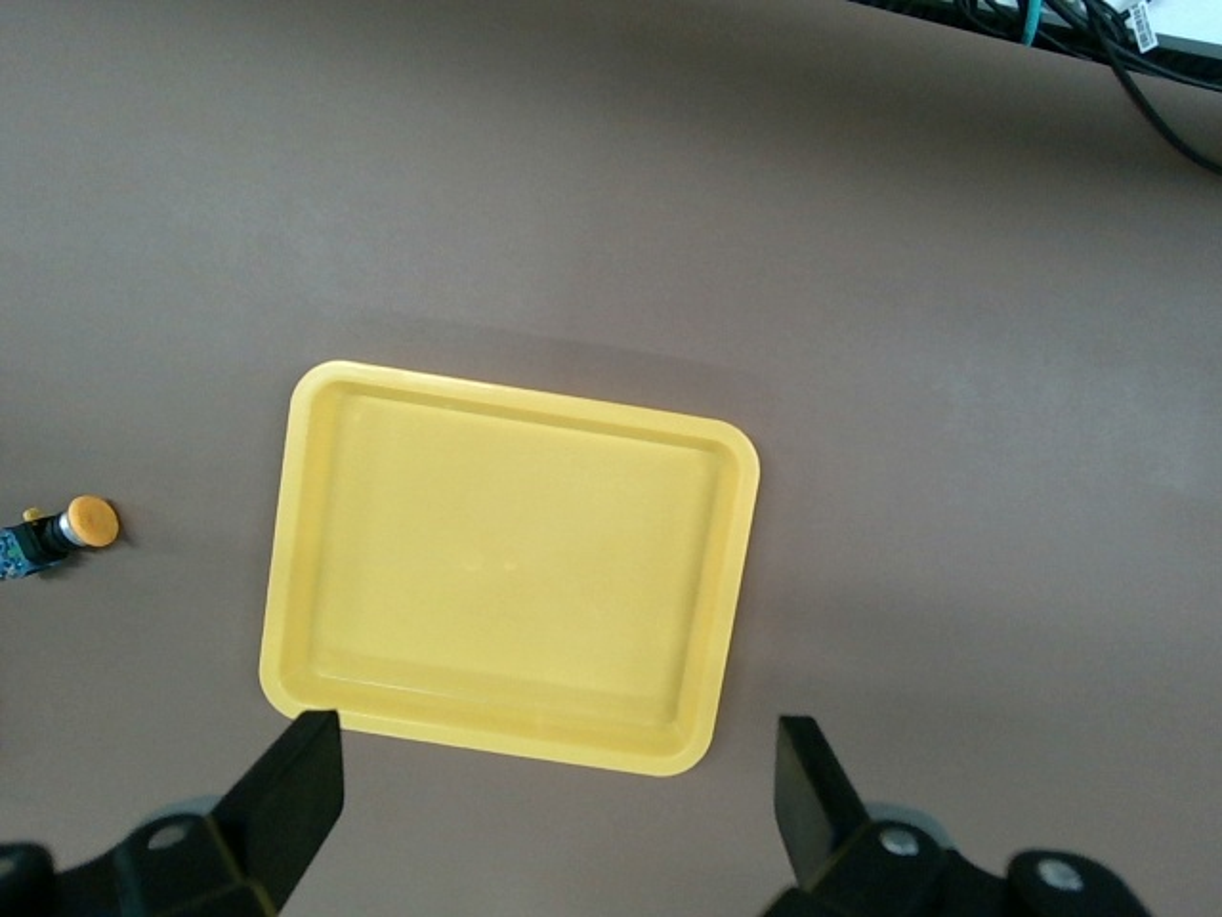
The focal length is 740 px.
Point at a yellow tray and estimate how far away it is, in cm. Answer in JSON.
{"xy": [506, 564], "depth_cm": 55.3}
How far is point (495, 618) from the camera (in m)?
0.556
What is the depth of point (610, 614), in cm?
55.7
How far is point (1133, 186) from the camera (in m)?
0.531
